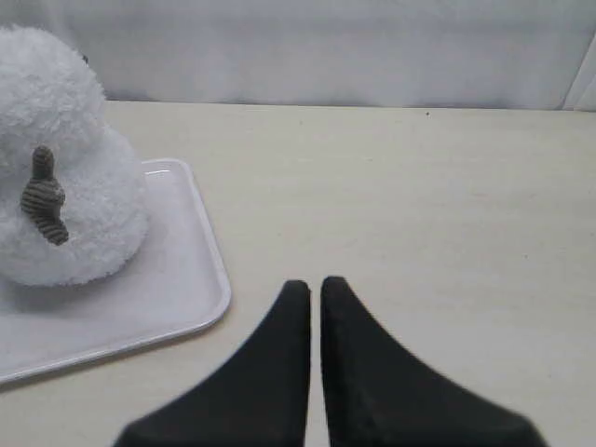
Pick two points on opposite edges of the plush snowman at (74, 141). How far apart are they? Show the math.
True size ≈ 17.1 cm
Edge pixels: (74, 50), (74, 283)
Size in pixels = 283 − 50 = 233 px
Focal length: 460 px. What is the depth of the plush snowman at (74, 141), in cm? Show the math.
Depth = focal length × true size ÷ size in pixels = 460 × 17.1 ÷ 233 = 33.8 cm
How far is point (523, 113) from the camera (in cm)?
67.3
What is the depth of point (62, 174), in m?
0.310
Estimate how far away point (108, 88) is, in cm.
69.6
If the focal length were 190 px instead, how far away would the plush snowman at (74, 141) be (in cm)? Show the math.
Depth = focal length × true size ÷ size in pixels = 190 × 17.1 ÷ 233 = 13.9 cm
